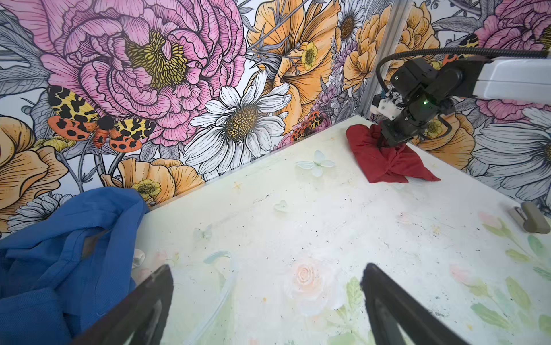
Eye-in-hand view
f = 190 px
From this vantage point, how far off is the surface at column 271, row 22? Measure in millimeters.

435 millimeters.

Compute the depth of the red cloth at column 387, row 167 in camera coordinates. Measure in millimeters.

549 millimeters.

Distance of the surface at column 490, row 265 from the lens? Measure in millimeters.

391 millimeters.

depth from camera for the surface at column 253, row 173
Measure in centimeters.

57.7 centimeters.

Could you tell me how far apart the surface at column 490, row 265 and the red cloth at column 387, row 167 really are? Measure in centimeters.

26.8 centimeters.

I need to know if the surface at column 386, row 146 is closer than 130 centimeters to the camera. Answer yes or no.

Yes.

